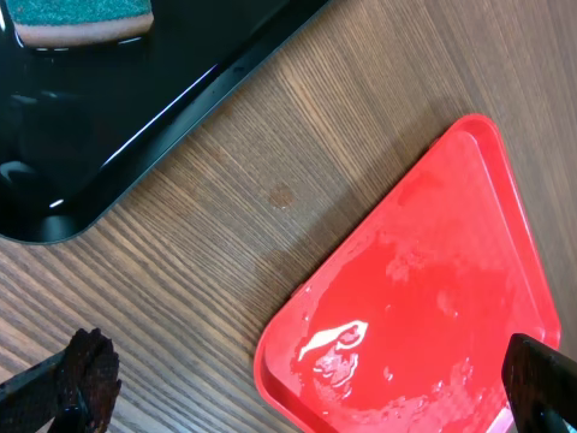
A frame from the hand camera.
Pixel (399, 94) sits 0.30 m from the camera.
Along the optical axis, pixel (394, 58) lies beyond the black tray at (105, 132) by 0.08 m.
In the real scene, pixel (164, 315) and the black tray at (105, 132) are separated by 0.11 m, point to point.
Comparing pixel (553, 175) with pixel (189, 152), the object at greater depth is pixel (553, 175).
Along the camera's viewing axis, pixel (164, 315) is 0.25 m out.
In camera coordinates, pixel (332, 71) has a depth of 0.26 m.
